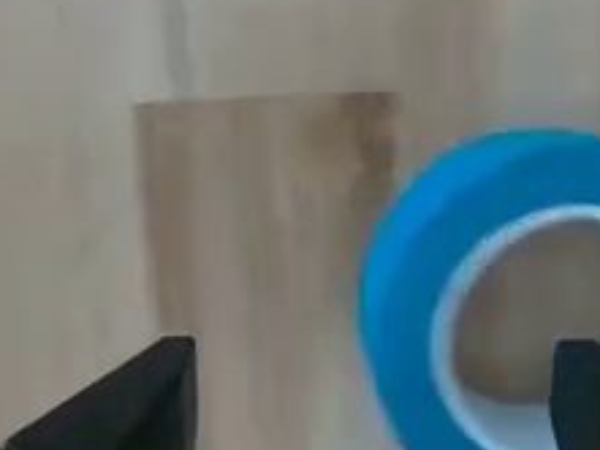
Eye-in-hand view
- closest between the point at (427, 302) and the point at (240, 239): the point at (427, 302)
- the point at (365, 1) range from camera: 14.9 centimeters
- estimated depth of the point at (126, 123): 15.2 centimeters
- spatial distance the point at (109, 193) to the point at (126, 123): 1.3 centimeters
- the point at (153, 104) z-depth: 15.2 centimeters
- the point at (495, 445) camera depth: 13.9 centimeters
